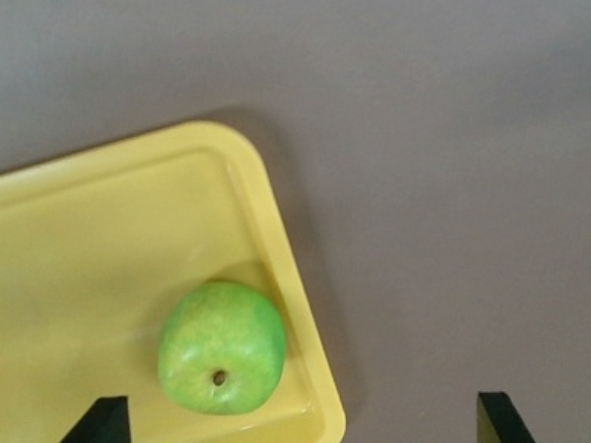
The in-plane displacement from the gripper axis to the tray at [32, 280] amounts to 192 millimeters left and 25 millimeters down.
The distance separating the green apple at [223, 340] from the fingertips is 189 millimeters.
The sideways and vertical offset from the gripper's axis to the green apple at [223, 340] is 57 millimeters left and 47 millimeters down.
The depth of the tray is 386 millimeters.
